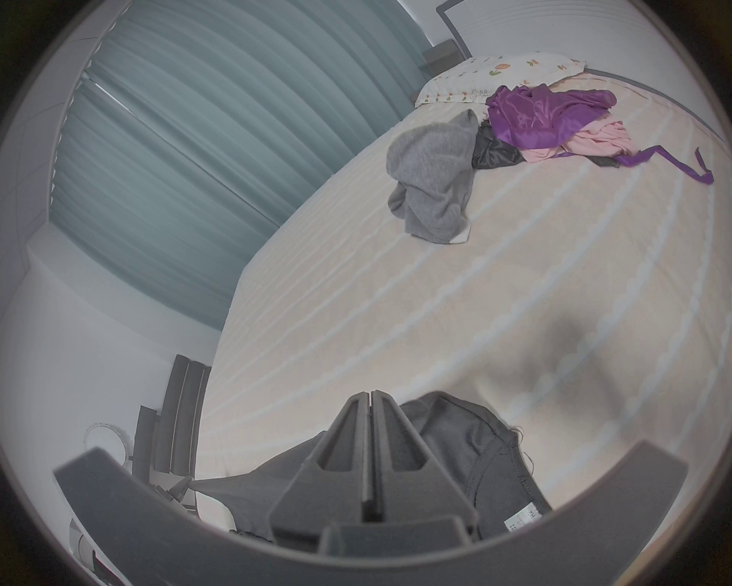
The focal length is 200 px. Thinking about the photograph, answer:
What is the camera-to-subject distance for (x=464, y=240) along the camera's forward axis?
0.261 m

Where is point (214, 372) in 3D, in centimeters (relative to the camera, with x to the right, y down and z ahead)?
(-66.5, 34.9, 70.6)

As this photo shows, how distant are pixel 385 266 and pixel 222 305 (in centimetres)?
225.8

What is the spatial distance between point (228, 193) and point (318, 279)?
130.7cm

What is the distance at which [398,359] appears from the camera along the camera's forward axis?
24.4 cm

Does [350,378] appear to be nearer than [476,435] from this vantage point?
No

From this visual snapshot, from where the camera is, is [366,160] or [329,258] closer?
[329,258]

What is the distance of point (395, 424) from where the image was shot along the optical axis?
0.067 meters

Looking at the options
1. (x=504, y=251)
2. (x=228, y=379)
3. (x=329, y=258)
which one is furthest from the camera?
(x=228, y=379)

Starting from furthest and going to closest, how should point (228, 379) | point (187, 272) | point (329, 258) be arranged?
point (187, 272)
point (228, 379)
point (329, 258)

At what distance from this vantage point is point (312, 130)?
1020 millimetres

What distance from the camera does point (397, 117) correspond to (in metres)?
1.061

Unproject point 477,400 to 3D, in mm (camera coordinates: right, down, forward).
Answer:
(111, 105, 165)

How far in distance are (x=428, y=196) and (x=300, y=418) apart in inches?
16.08

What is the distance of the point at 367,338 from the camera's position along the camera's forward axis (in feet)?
0.957

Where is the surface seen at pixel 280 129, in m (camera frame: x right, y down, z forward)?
(-0.537, -1.033, 0.966)

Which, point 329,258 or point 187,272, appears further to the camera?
point 187,272

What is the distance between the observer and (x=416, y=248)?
317 millimetres

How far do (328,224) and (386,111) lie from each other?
1093 mm

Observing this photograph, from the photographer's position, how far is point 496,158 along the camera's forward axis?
0.275m

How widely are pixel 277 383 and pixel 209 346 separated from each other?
233.6cm

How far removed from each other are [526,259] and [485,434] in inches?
7.71

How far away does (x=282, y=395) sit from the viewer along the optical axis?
348 millimetres
